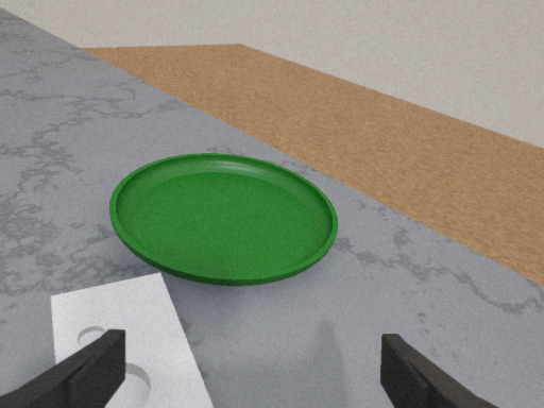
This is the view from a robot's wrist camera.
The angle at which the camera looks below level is 31°.
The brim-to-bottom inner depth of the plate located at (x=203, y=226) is 12mm.
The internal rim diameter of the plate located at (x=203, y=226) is 156mm.
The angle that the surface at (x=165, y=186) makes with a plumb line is 89°.
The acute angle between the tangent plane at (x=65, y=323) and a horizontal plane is 0°.
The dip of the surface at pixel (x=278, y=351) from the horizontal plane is 0°.
